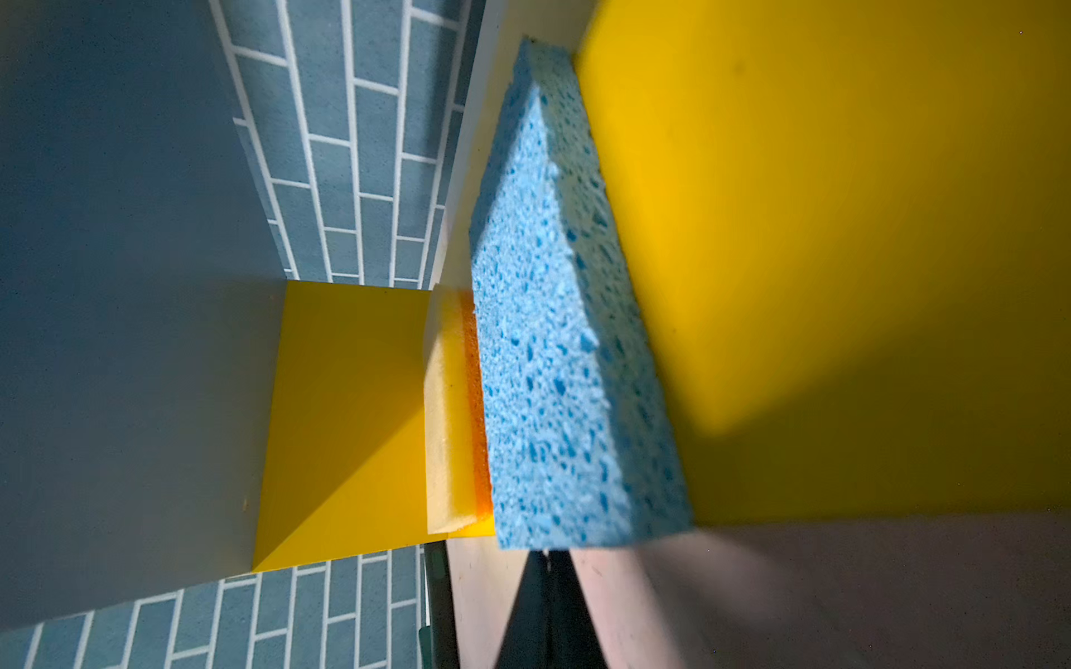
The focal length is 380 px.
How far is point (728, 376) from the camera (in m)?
0.058
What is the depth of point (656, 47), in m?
0.073
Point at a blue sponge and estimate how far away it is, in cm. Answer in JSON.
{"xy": [582, 449], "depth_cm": 6.8}
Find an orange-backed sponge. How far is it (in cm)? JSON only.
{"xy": [455, 440], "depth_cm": 17.0}
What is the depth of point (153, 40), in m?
0.145
